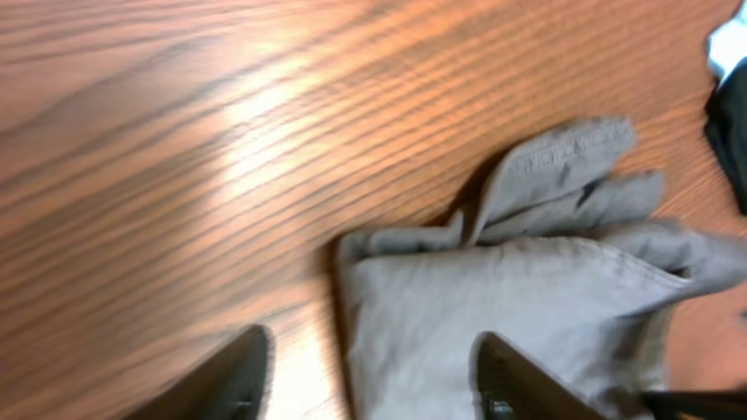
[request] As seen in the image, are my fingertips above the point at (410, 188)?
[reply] No.
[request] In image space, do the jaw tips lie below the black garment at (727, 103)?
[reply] Yes.
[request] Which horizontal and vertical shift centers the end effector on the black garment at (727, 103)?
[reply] 0.316 m to the right, 0.011 m up.
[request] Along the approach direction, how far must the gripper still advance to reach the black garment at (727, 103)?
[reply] 0.275 m.
